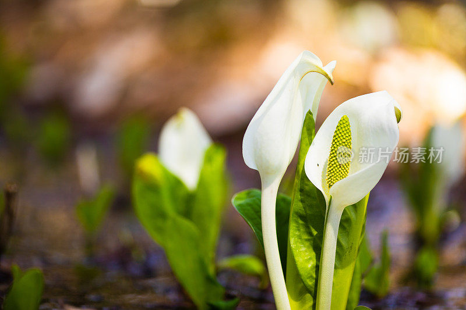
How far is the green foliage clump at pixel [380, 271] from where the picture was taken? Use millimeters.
643 mm
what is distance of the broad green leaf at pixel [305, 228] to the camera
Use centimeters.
50.9 cm
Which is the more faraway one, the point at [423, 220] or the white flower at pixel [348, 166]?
the point at [423, 220]
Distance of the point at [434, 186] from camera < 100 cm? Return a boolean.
true
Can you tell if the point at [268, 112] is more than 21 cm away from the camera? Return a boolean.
true
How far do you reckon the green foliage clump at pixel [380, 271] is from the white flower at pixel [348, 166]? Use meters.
0.206 m
